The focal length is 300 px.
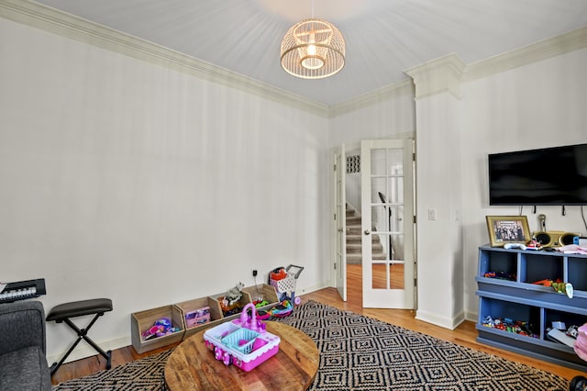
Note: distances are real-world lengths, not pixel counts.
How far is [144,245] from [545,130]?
3.89 m

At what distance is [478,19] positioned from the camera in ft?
8.05

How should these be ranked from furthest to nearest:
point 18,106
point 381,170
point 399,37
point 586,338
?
point 381,170 → point 399,37 → point 18,106 → point 586,338

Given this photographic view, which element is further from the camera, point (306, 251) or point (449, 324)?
point (306, 251)

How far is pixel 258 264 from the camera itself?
145 inches

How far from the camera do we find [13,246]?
216cm

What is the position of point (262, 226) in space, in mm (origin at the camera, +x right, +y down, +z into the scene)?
(-388, 388, 3734)

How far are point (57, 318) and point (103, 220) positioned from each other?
2.60ft

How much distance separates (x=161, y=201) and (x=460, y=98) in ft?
11.0

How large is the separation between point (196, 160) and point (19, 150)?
54.5 inches

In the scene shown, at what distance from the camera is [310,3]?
2.23 m

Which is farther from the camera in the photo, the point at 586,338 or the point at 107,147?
the point at 107,147

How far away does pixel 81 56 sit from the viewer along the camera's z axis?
2.48 m

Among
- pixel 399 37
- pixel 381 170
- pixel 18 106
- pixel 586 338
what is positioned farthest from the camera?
pixel 381 170

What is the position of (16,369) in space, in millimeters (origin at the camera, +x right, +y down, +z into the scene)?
(-1372, 859, 1461)

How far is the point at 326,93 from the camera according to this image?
4.05 metres

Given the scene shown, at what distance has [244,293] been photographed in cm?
322

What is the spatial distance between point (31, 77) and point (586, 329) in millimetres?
4251

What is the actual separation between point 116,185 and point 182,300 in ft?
4.22

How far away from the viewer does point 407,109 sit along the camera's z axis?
3643mm

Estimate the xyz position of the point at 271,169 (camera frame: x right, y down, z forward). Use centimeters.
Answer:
(-28, -34, 386)

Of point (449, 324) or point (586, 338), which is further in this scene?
point (449, 324)

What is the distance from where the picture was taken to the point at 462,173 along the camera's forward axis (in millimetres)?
3244
